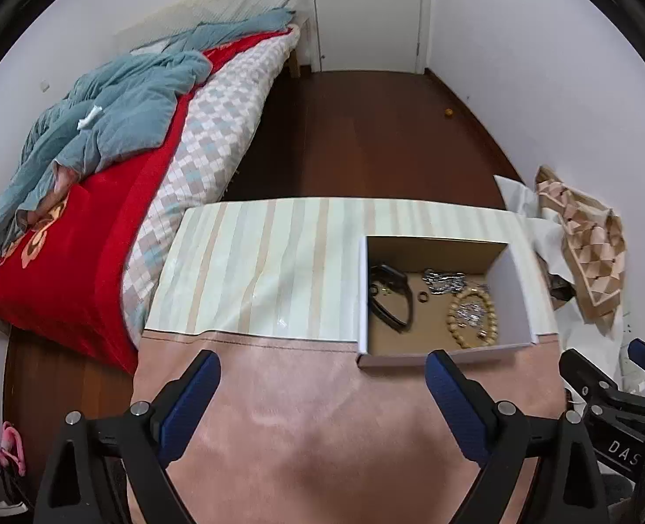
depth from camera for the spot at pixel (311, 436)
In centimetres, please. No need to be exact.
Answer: about 23cm
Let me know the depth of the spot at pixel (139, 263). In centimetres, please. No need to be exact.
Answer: about 32cm
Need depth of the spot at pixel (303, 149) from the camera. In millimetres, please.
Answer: about 1184mm
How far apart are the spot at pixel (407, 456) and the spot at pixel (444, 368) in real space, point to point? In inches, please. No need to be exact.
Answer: about 8in
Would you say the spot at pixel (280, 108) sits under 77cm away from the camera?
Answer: no
